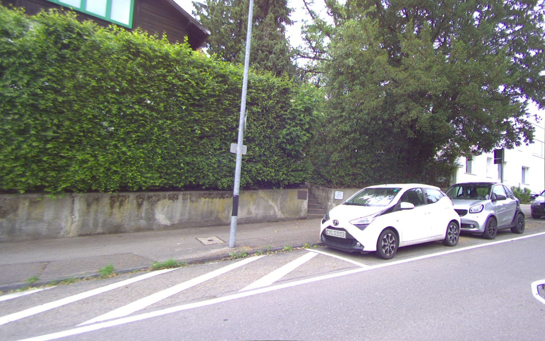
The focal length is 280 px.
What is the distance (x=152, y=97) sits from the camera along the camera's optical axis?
714 cm

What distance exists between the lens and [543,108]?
1200cm

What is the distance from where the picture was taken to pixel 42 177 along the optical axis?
6.27 meters

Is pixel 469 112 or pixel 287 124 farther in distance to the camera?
pixel 469 112

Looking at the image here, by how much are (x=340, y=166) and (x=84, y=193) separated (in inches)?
336

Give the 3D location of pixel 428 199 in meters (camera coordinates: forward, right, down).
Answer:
(6.50, 3.58, 0.60)

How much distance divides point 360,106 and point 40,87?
8.44 m

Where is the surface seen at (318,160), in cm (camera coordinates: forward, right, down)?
(1254, 197, -52)

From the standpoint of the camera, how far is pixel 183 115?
7.66 metres

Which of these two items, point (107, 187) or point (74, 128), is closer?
point (74, 128)

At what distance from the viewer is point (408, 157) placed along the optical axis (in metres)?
13.5

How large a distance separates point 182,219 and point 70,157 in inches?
121

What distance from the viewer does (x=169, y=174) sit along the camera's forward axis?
7.66 meters

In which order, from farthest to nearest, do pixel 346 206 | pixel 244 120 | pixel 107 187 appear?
pixel 244 120 > pixel 107 187 > pixel 346 206

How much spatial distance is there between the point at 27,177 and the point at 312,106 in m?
7.83

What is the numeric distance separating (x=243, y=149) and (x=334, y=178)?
436 centimetres

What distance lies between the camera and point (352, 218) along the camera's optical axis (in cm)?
553

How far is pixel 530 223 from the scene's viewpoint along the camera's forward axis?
9.41 metres

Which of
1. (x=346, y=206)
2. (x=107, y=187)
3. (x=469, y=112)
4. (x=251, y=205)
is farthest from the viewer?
(x=469, y=112)

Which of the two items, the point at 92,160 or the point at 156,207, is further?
the point at 156,207

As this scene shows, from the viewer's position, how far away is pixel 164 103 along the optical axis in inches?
287

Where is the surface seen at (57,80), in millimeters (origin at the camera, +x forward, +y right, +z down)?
(5997, -4651, -1893)

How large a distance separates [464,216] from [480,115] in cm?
412
